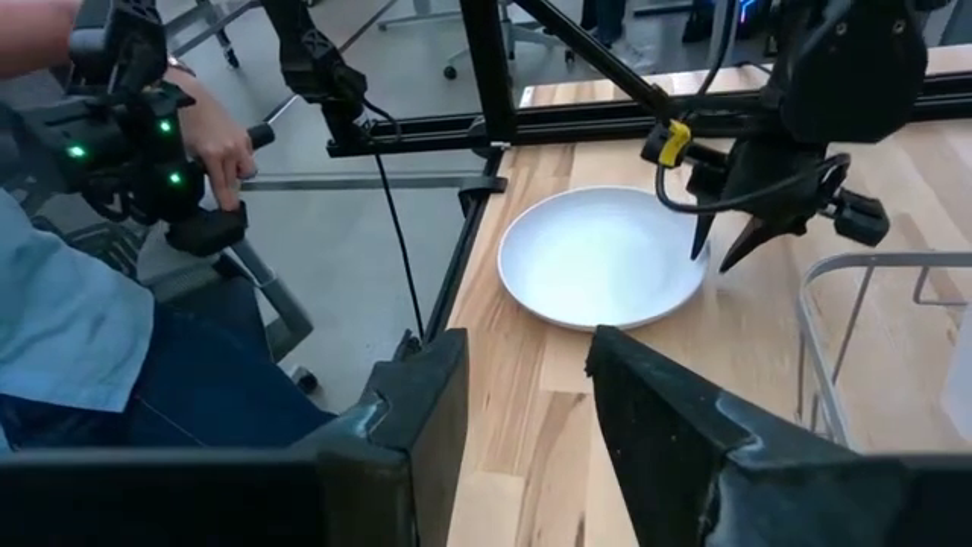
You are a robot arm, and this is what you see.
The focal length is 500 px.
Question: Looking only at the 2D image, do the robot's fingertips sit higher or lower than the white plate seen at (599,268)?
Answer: Lower

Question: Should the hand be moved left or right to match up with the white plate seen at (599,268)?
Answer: Right

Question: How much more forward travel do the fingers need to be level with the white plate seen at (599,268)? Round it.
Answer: 35 cm

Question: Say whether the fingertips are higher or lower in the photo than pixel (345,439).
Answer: Higher

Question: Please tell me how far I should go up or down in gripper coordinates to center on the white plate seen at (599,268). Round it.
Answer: Down 11 cm

